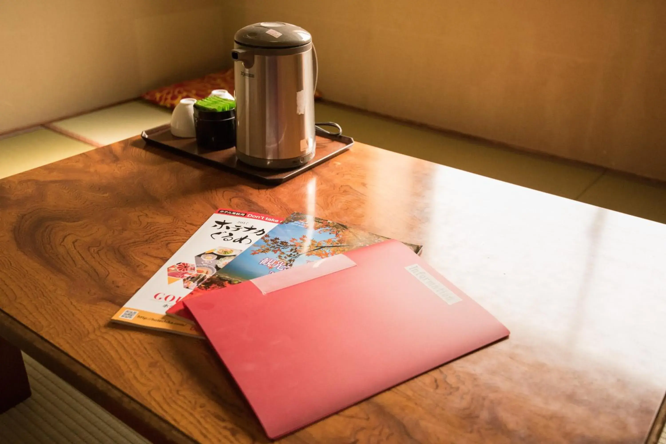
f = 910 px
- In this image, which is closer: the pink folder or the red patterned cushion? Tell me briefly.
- The nearer one is the pink folder.
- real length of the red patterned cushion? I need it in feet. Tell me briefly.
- Probably 1.7 feet.
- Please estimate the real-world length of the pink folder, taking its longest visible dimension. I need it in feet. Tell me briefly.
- It measures roughly 1.1 feet.
